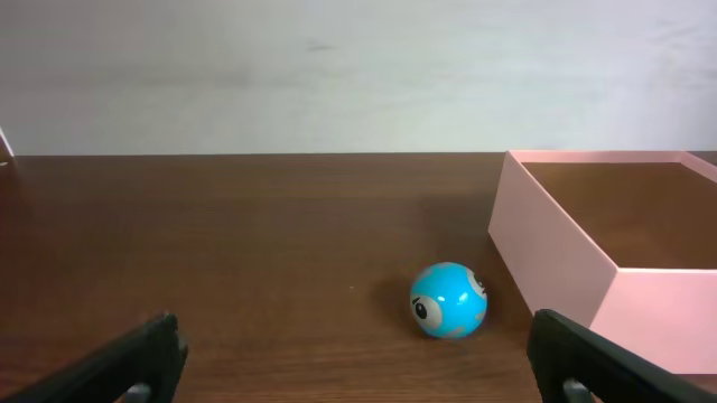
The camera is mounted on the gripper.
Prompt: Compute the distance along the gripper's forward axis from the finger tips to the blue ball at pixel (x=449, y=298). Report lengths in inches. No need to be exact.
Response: 5

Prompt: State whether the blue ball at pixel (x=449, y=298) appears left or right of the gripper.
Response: right

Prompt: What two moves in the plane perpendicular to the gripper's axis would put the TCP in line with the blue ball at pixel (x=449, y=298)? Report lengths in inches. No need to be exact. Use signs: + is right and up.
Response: 3, -4

